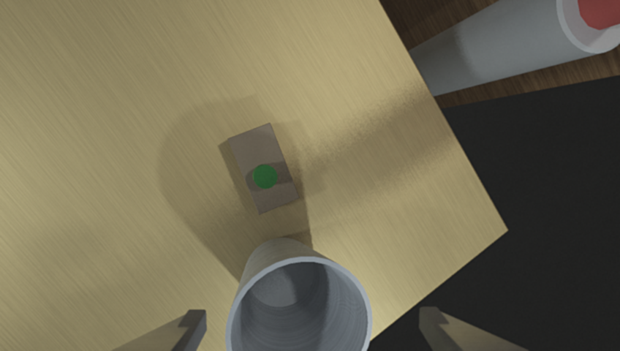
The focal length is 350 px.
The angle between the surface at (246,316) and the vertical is 8°.
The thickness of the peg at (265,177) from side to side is 1.7 centimetres.
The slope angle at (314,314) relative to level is 82°.
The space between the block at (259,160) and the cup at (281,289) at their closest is 2.4 centimetres.
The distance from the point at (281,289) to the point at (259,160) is 11.1 centimetres.
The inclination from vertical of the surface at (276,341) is 8°.
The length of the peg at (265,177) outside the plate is 1.6 centimetres.
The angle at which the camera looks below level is 77°.
